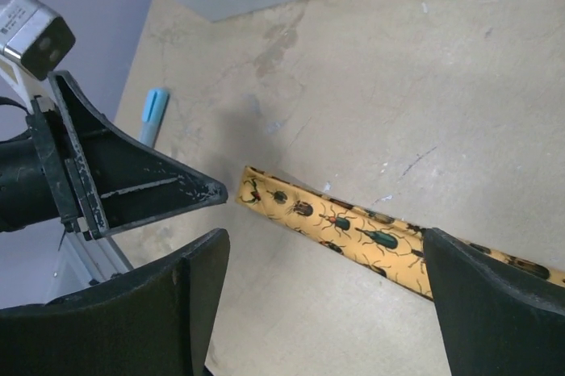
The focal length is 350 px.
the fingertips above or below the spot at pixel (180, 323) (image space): above
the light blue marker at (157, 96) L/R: left
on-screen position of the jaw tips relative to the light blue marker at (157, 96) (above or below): below
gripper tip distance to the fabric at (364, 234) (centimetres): 11
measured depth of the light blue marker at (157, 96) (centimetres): 43
